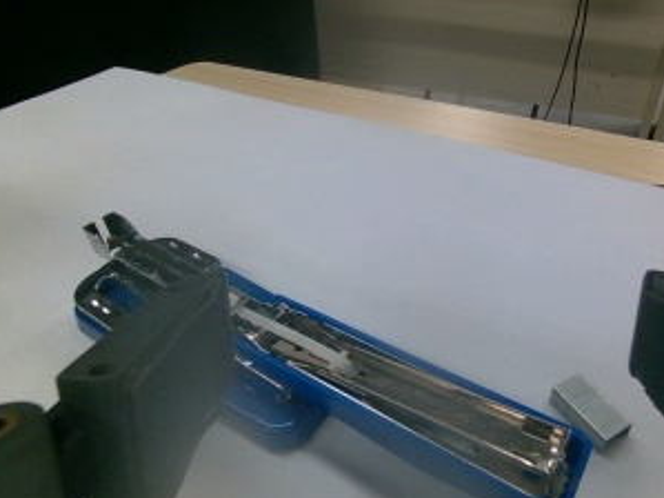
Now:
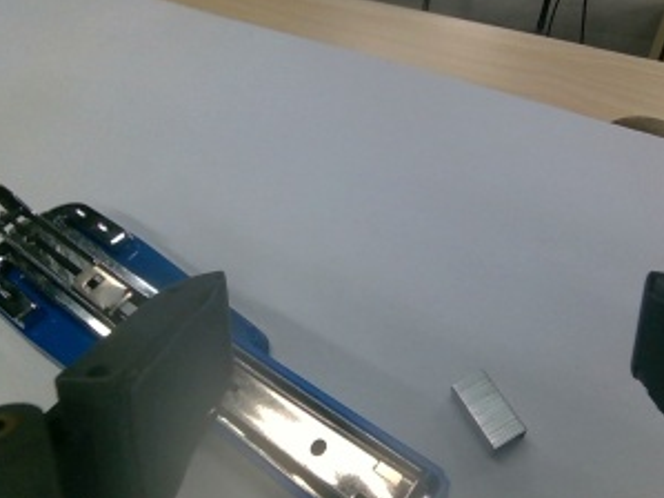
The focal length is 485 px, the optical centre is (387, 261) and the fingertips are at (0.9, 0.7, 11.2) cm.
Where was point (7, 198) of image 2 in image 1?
[117, 225]
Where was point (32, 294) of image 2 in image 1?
[135, 309]
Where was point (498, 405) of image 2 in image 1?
[601, 403]
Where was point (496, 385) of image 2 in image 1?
[595, 386]
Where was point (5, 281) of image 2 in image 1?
[105, 299]
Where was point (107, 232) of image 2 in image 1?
[201, 260]
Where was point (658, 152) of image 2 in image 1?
out of view
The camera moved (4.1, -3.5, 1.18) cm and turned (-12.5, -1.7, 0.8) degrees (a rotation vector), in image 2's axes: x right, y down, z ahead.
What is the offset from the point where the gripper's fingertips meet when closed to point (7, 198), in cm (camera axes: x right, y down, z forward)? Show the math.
Match in image 1: (117, 225)
Lens distortion: small
With the camera's turn undone = (117, 225) rotated by (12.5, 1.7, -0.8) degrees = (124, 120)
Shift in x = 124 − 7 = 117 px
Pixels from centre = 124 − 387 = -263 px
Depth = (focal length × move right − pixels from centre × move ahead) / shift = (485 × 4.1 − (-263) × 1.18) / 117 = (1988.5 − (-310.34)) / 117 = 2298.84 / 117 = 19.6 cm
Right of the camera ≈ -15.5 cm
Down from the camera ≈ -2.6 cm
From the fingertips = (right, down, depth) − fingertips = (-15.5, -2.6, 19.6) − (0.9, 0.7, 11.2) = (-16.4, -3.3, 8.4) cm
Would the fingertips close on that exact spot? no
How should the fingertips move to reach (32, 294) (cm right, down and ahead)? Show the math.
Match in image 1: (135, 309)
Lens distortion: small
With the camera's turn undone = (135, 309) rotated by (12.5, 1.7, -0.8) degrees = (153, 206)
Shift in x = 153 − 32 = 121 px
Pixels from centre = 153 − 387 = -234 px
Depth = (focal length × move right − pixels from centre × move ahead) / shift = (485 × 4.1 − (-234) × 1.18) / 121 = (1988.5 − (-276.12)) / 121 = 2264.62 / 121 = 18.7 cm
Right of the camera ≈ -13.9 cm
Down from the camera ≈ 1.3 cm
From the fingertips = (right, down, depth) − fingertips = (-13.9, 1.3, 18.7) − (0.9, 0.7, 11.2) = (-14.8, 0.6, 7.5) cm
Would the fingertips close on that exact spot? no
